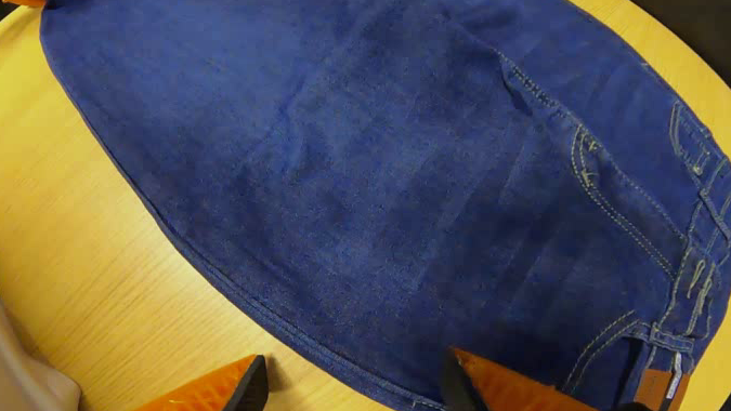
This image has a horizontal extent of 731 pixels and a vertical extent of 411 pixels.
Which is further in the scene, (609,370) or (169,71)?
(169,71)

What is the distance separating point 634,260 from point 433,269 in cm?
11.3

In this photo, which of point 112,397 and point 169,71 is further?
point 169,71

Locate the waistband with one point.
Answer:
[697, 248]

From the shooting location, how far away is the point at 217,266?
0.146 m

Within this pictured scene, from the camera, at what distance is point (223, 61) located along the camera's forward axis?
0.182 m

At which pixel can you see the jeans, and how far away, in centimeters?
(351, 140), 16.4 centimeters

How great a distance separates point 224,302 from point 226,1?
23.8 centimetres

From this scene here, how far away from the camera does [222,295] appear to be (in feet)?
0.476

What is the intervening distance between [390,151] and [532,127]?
0.265 feet

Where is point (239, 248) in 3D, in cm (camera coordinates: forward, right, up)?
(14.8, -5.7, -2.2)

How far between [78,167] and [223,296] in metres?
0.139

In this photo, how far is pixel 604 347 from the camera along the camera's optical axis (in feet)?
0.409

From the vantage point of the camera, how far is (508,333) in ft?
0.450

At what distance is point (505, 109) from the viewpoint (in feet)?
0.559

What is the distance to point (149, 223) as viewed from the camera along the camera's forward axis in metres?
0.152

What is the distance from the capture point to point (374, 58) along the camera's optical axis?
17.8 cm

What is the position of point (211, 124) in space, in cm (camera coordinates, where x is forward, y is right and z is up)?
(16.7, -8.1, 4.9)
